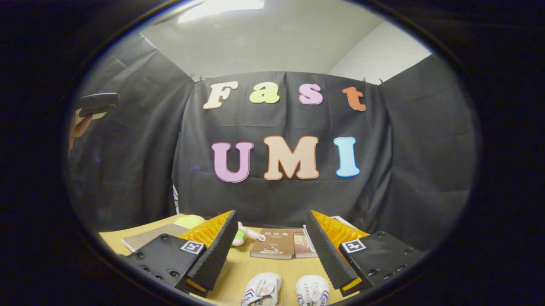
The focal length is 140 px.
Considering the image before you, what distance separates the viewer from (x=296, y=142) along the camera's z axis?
95.8cm

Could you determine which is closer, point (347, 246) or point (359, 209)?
point (347, 246)

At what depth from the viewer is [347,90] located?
104.1 cm

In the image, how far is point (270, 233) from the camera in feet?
1.964

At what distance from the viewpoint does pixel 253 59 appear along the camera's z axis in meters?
2.194

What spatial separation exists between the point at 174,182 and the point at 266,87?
1.228m

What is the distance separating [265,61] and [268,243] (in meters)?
3.374

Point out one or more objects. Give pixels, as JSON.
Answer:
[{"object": "table", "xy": [242, 267]}]

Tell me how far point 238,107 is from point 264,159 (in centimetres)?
55.1

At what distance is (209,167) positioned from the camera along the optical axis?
0.965m

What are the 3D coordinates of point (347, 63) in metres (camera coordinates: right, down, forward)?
(1.409, -2.160, 1.848)

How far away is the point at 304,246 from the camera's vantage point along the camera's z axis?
1.519ft

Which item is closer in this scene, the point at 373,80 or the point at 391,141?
the point at 391,141

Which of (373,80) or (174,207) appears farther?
(373,80)

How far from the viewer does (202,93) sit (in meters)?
1.095

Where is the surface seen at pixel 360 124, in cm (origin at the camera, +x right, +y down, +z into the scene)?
(69.0, -31.9, 95.8)

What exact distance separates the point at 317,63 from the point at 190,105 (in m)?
2.975

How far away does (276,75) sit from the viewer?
1107 millimetres
